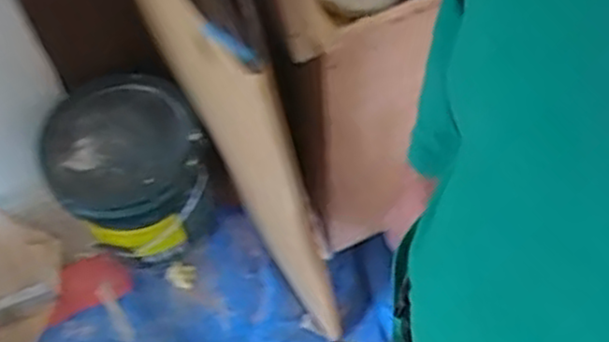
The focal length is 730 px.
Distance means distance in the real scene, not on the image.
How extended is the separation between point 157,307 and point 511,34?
4.250 feet

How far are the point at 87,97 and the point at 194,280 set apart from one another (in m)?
0.433

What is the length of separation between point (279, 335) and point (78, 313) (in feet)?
1.363

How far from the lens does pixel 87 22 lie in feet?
4.292

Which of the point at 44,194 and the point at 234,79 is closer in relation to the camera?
the point at 234,79

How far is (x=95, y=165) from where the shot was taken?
52.86 inches

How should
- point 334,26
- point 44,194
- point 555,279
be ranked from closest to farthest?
point 555,279
point 334,26
point 44,194

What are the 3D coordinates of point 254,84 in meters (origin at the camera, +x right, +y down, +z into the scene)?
(-0.049, -0.086, 0.723)

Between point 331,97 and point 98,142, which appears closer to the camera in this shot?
point 331,97

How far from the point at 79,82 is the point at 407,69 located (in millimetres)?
671

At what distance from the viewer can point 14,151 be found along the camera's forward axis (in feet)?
5.271

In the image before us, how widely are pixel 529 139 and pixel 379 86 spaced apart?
2.429 ft

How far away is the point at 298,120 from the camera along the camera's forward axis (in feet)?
3.242

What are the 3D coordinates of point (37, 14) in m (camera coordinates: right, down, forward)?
(-0.445, -0.262, 1.216)

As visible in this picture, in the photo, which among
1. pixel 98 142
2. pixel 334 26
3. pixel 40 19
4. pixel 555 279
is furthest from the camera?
pixel 98 142

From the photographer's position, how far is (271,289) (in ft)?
4.985

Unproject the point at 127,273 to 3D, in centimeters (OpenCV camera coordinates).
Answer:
(-37.6, 21.7, 156.0)

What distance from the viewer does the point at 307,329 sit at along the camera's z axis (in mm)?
1454

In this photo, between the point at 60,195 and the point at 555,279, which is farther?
the point at 60,195

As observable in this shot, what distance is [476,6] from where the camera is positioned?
0.339 metres

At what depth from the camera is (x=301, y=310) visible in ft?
4.870

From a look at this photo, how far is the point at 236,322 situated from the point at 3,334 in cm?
46.8

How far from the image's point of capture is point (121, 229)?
4.398 ft
